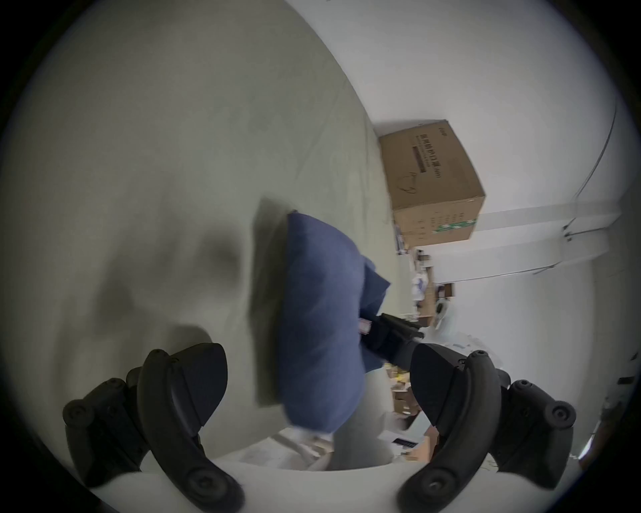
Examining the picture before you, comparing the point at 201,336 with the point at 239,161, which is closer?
the point at 201,336

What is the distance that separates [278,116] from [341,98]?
39.9cm

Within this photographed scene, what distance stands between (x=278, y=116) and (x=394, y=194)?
838 millimetres

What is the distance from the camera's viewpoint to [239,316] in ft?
0.384

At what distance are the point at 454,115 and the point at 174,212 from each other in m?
1.409

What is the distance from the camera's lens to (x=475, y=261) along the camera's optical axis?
7.815 ft

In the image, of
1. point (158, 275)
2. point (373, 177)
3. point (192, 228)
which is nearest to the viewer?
point (158, 275)

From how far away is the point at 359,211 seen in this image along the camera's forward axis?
0.369m

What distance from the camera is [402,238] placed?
3.371 feet

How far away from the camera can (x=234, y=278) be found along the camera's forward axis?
11.8 centimetres

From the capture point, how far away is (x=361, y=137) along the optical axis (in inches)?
20.21

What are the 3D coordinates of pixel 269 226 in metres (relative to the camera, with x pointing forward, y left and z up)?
(0.152, 0.042, 0.025)

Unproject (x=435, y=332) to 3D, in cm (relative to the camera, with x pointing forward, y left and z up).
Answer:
(20.3, -14.7, -9.7)

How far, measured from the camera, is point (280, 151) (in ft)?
0.564

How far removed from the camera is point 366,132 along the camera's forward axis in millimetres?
637

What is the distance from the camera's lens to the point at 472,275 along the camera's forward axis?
2.374m

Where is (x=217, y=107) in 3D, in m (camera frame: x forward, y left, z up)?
(0.105, 0.083, 0.120)

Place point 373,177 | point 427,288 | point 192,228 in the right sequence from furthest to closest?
point 427,288 → point 373,177 → point 192,228

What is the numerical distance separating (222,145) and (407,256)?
34.44 inches

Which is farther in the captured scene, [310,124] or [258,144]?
[310,124]

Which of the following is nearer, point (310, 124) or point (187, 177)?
point (187, 177)

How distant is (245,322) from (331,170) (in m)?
0.244

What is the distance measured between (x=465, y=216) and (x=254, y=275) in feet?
3.564
